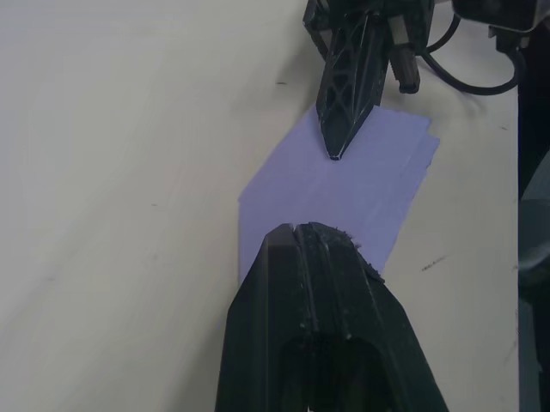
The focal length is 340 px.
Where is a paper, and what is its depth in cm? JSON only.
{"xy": [362, 193], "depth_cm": 14.3}
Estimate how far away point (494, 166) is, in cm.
20.8
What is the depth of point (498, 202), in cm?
19.1
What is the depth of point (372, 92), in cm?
16.7
